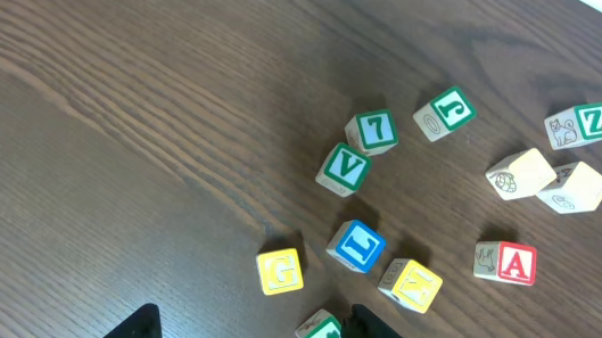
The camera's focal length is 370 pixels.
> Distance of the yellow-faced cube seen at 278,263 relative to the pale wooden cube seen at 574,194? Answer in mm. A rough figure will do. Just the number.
244
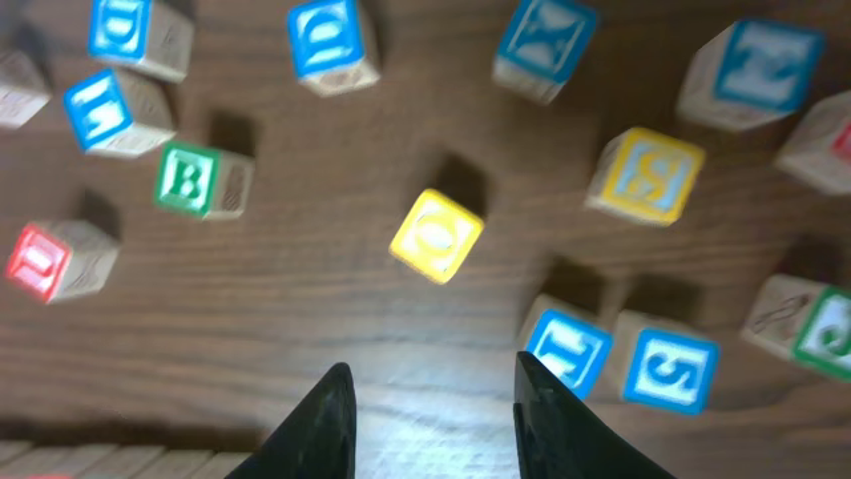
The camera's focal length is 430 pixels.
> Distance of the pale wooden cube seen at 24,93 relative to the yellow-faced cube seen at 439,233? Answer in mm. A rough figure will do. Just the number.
238
